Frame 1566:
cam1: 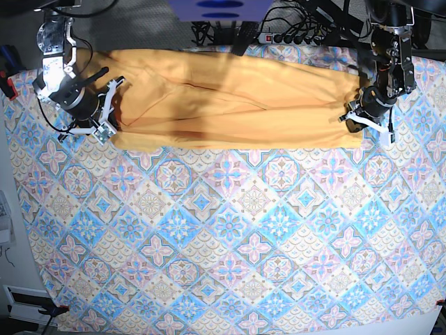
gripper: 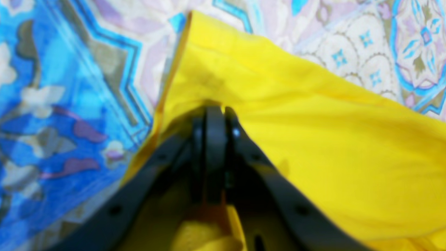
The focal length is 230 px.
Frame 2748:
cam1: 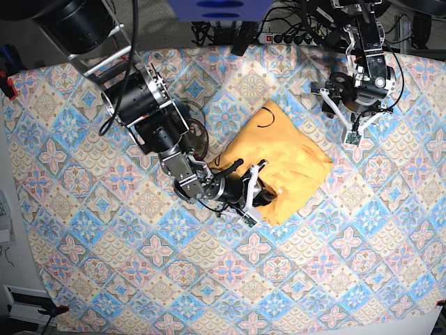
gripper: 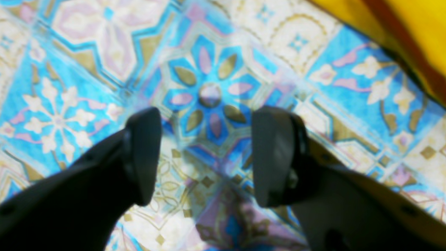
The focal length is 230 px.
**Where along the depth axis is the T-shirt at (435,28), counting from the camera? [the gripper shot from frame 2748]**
13.6 centimeters

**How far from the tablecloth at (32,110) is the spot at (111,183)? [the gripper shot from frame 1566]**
4.3 centimeters

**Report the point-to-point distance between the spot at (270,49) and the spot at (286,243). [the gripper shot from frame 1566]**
9.3 centimeters

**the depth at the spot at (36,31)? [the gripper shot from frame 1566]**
8.6 centimeters

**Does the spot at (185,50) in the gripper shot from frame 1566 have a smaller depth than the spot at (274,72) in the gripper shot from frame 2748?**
yes

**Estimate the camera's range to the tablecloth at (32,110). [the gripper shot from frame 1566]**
8.8 centimeters

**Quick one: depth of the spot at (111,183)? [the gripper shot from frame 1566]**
10.0 centimeters

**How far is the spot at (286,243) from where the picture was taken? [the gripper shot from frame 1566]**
6.1 centimeters

